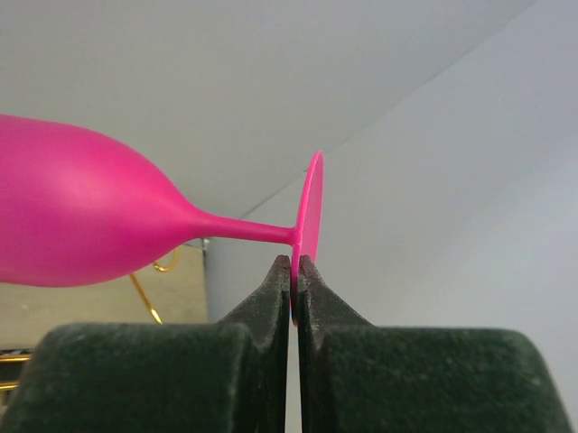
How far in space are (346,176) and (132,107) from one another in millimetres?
320

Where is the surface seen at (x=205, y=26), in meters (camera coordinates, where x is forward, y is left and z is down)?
(0.374, 0.095, -0.208)

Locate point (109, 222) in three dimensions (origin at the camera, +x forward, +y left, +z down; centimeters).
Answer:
(14.0, 7.4, 0.0)

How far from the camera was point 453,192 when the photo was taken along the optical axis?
44.1cm

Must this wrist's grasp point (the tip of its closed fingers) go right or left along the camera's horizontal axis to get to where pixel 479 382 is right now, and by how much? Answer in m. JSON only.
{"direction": "right", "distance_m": 0.017}

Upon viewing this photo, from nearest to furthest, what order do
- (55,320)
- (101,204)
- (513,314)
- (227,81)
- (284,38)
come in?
1. (101,204)
2. (513,314)
3. (284,38)
4. (227,81)
5. (55,320)

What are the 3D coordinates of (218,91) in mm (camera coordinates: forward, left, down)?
(450, 98, -165)

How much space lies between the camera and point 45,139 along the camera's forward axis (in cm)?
14.2

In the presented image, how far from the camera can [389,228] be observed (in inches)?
19.34

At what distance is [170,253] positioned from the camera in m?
0.666

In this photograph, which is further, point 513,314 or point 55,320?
point 55,320

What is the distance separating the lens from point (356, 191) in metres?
0.545

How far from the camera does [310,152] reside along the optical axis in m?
0.594

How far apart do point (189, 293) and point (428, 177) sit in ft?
1.526

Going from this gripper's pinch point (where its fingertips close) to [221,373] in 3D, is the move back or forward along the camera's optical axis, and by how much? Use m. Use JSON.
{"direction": "back", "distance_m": 0.117}

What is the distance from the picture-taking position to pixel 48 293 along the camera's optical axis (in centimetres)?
49.6

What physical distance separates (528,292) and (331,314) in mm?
368

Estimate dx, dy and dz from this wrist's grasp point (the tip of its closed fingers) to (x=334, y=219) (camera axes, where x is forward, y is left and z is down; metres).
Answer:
(0.413, -0.064, -0.018)

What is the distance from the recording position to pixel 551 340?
34.1cm

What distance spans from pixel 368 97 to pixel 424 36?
0.105 metres

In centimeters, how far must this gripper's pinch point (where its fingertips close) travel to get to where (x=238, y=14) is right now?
32.6

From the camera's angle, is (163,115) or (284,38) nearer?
(284,38)

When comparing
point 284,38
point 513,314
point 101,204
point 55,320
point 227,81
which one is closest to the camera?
point 101,204

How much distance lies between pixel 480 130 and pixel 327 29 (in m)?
0.225

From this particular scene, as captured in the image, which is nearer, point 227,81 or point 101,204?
point 101,204

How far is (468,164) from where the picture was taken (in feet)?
1.435

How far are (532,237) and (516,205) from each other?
0.040 m
